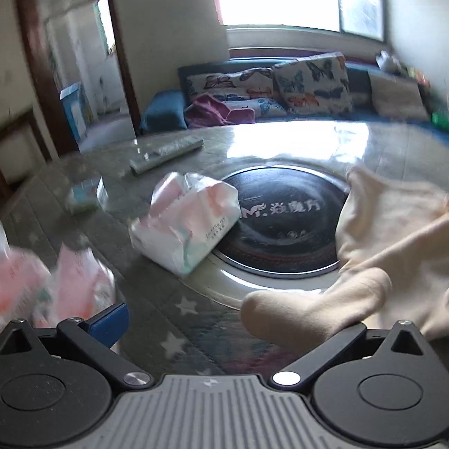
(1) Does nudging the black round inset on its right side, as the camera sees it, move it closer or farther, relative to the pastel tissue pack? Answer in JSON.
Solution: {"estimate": "closer"}
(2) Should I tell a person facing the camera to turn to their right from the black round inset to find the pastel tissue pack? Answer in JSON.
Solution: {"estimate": "yes"}
